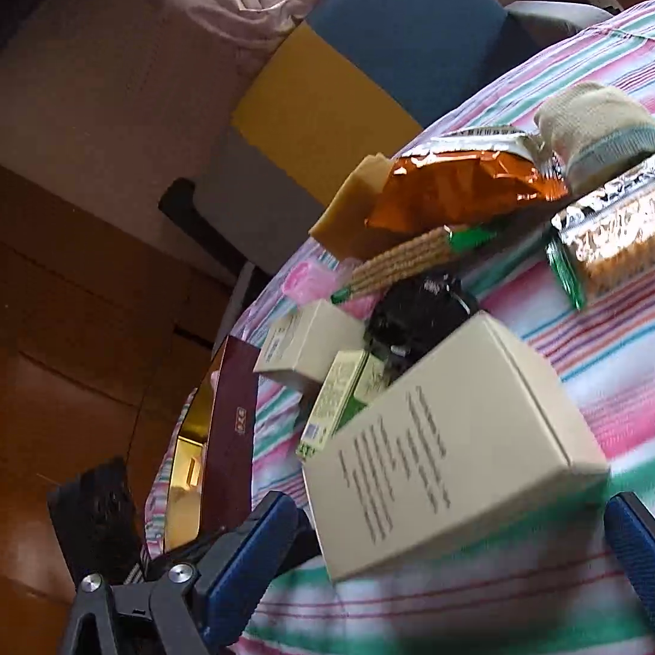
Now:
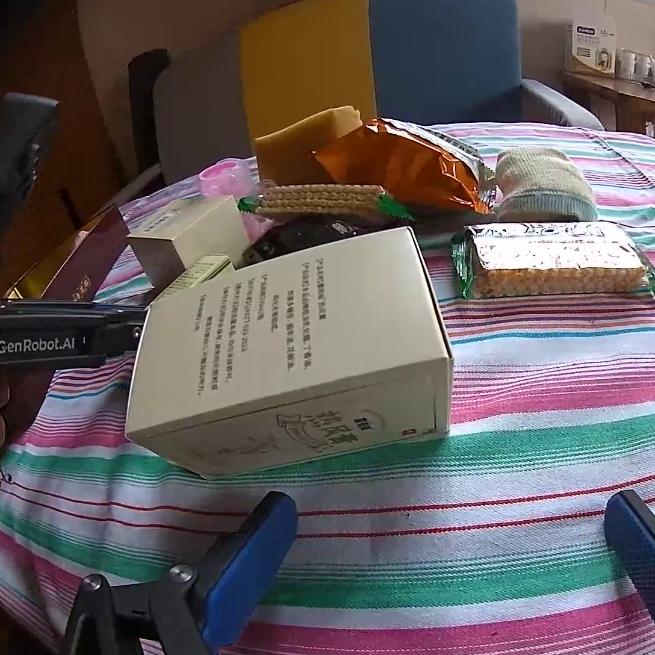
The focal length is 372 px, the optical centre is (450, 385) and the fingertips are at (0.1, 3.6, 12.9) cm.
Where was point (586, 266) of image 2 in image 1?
out of view
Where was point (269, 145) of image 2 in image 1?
[324, 230]
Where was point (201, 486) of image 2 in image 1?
[413, 573]
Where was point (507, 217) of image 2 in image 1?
[581, 189]
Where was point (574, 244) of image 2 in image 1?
out of view
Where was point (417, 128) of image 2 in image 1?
[442, 139]
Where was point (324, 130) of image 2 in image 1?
[362, 194]
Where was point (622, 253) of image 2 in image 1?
out of view
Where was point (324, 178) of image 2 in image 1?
[390, 238]
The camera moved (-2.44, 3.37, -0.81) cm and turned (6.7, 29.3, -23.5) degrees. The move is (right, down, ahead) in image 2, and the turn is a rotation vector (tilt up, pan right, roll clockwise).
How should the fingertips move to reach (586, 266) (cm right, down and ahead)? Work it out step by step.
In image 1: out of view, so can't triangulate
Estimated depth: about 16.1 cm
Right of the camera: about 6.4 cm
Down from the camera: about -5.6 cm
From the fingertips = (right, down, depth) - fingertips = (6.4, -5.6, 16.1) - (0.1, 3.6, 12.9) = (6.3, -9.2, 3.2) cm
Would the fingertips close on that exact spot? no
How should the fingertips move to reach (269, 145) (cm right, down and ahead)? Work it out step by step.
In image 1: (324, 230)
Lens distortion: too large to triangulate
Estimated depth: about 19.9 cm
Right of the camera: about -12.8 cm
Down from the camera: about -17.0 cm
From the fingertips = (right, down, depth) - fingertips = (-12.8, -17.0, 19.9) - (0.1, 3.6, 12.9) = (-12.9, -20.6, 7.0) cm
Would the fingertips close on that exact spot? no
